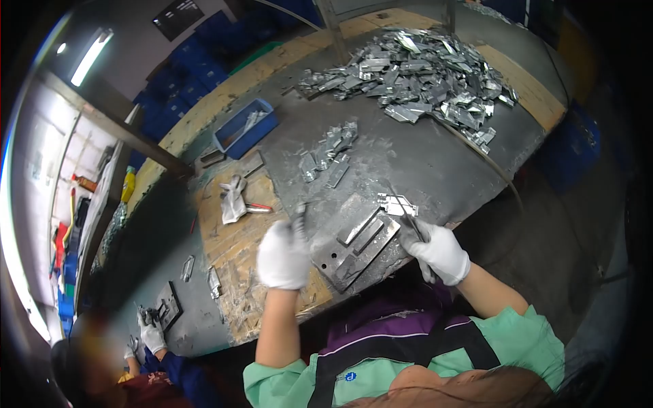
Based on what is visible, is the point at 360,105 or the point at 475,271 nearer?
the point at 475,271

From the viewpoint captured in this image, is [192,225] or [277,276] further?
[192,225]

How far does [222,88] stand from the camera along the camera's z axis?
0.84 meters

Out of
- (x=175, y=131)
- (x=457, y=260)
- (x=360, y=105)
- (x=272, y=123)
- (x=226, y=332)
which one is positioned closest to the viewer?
(x=457, y=260)

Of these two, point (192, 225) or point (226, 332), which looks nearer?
point (226, 332)

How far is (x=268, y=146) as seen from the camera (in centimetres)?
58.5

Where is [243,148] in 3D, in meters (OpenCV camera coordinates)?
(-0.237, -0.213, 0.593)

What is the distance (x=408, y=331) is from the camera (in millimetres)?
255

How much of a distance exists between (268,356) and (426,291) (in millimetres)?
364

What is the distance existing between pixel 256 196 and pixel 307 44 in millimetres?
802

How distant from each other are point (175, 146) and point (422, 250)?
1.09 metres

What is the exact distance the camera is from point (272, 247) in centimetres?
30.1

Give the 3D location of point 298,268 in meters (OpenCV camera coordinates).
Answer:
(-0.033, 0.075, 0.299)

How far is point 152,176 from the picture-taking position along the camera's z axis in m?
0.83

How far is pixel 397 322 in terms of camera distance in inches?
11.26

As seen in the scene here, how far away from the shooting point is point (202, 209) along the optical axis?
0.60m

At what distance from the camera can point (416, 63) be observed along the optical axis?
16.19 inches

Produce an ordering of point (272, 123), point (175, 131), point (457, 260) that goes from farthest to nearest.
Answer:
point (175, 131) → point (272, 123) → point (457, 260)

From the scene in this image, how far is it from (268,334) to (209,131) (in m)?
0.81

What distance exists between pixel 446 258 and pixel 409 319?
0.12 metres

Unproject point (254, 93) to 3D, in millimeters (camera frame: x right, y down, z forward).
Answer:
(-269, -500, 712)

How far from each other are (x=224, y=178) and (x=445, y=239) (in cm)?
60.1

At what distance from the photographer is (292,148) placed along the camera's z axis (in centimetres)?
55.3
